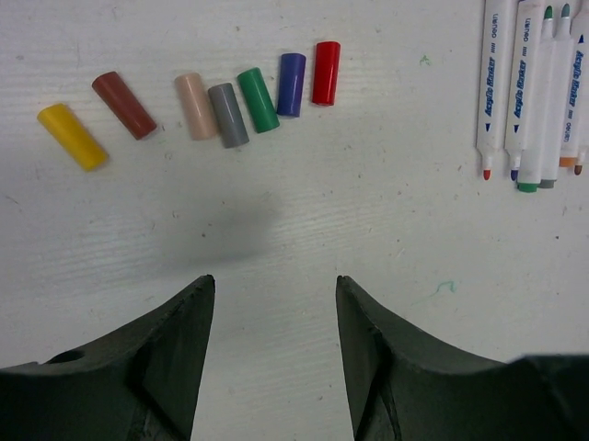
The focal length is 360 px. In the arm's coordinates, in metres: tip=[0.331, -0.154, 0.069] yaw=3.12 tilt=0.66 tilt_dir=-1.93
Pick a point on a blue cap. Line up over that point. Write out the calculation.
Blue cap: pixel (291, 62)
Going straight down, the gripper lands at: (259, 243)
Offset right in the picture ≈ 0.016 m
Offset up in the picture ≈ 0.095 m
Picture right, in the arm's axes = (cos(yaw), sin(yaw)) = (cos(3.12), sin(3.12)) = (-1.000, 0.022)
Picture up, in the arm's axes = (-sin(yaw), cos(yaw)) = (-0.022, -1.000)
Move = offset right × picture right + offset up × picture up = 0.016 × (-1.000, 0.022) + 0.095 × (-0.022, -1.000) = (-0.018, -0.095) m
New position = tip + move = (0.331, -0.154) + (-0.018, -0.095) = (0.313, -0.249) m
Length of the move = √((-0.018)² + (-0.095)²) = 0.097 m
Lined up before moving (within 0.02 m)? 0.097 ≥ 0.02, so no
